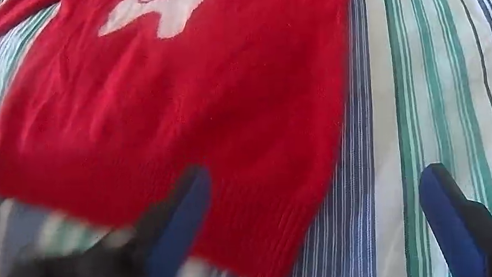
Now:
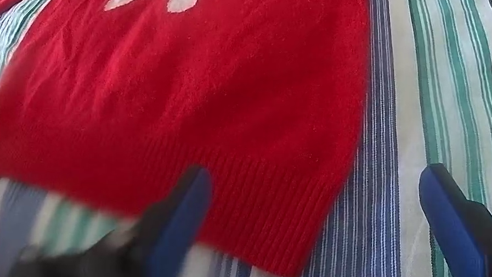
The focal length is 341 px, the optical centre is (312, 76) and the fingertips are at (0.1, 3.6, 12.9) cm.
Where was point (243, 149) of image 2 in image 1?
[229, 169]
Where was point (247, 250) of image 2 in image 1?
[234, 263]
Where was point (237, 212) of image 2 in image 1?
[224, 228]
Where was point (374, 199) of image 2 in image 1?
[352, 214]
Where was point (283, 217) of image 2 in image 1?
[267, 231]
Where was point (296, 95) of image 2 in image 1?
[278, 117]
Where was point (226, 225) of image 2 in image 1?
[215, 240]
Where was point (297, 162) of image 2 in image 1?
[279, 181]
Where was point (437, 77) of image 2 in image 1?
[414, 94]
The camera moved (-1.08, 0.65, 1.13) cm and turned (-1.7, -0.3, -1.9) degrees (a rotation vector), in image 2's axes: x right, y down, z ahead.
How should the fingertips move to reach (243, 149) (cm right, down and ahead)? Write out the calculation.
Match in image 1: (229, 169)
Lens distortion: too large to triangulate
Depth by eye ≈ 17.0 cm
Right of the camera = (x - centre x) · depth / focal length = (243 - 312) · 17.0 / 341 = -3.4 cm
Down from the camera = (y - centre y) · depth / focal length = (149 - 76) · 17.0 / 341 = 3.6 cm
Offset = (right, down, depth) - fingertips = (-3.4, 3.6, 17.0) - (0.1, 3.6, 12.9) = (-3.5, 0.0, 4.1) cm
Between the fingers? no
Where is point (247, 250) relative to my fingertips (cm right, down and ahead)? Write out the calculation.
Match in image 1: (234, 263)
Lens distortion: too large to triangulate
Depth by eye ≈ 13.9 cm
Right of the camera ≈ -3.0 cm
Down from the camera ≈ 7.9 cm
Offset = (right, down, depth) - fingertips = (-3.0, 7.9, 13.9) - (0.1, 3.6, 12.9) = (-3.1, 4.3, 1.0) cm
Between the fingers? no
